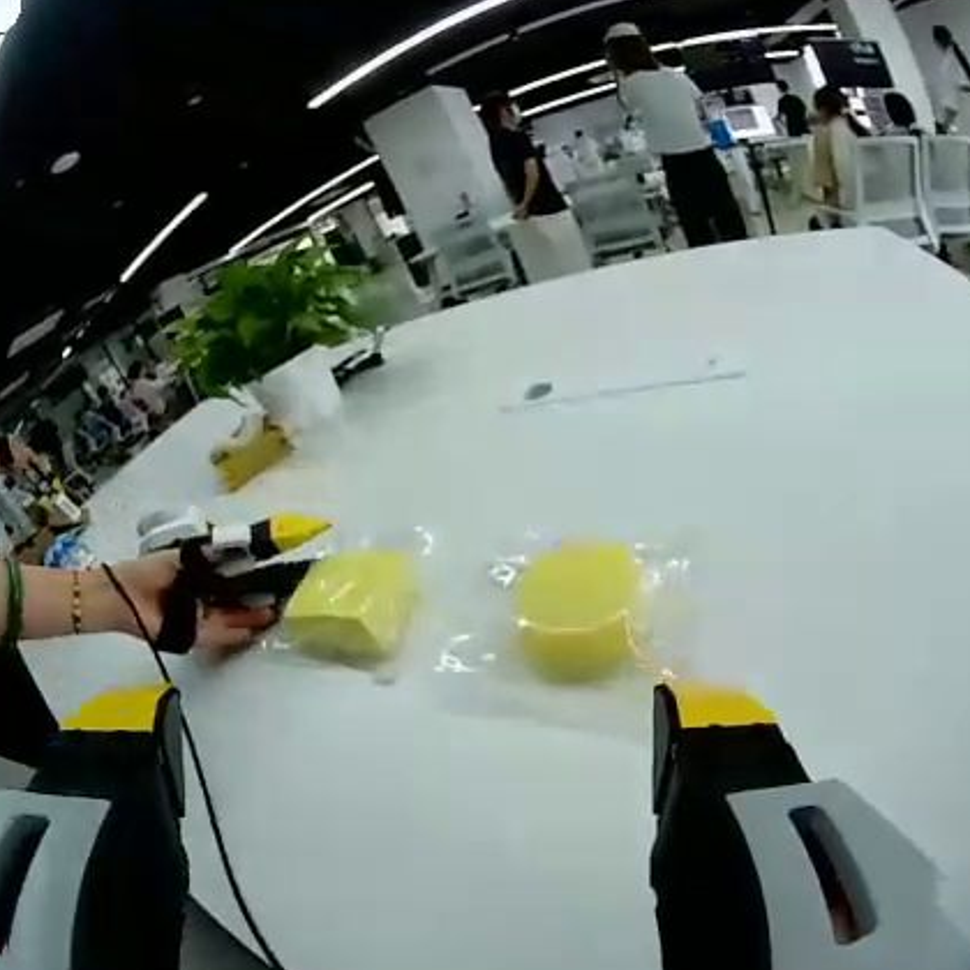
1. If this image had been mistakenly mirrored left-to-right, on which side of the thin white strip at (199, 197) would the large yellow silicone block at (354, 601) appear, left or right?
left
2. Towing the large yellow silicone block at (354, 601) and the potted plant away from the lens together, is the potted plant the trailing one?
no
3. From the camera's view, to catch the thin white strip before it topples sideways into the large yellow silicone block at (354, 601), put the support on its right or left side?
right
4. Is `depth(the thin white strip) - depth(the potted plant)` negative or positive?
positive
5. With y measured upward from the image's bottom edge, which of the large yellow silicone block at (354, 601) or the thin white strip comes first when sorting by y descending?
the thin white strip
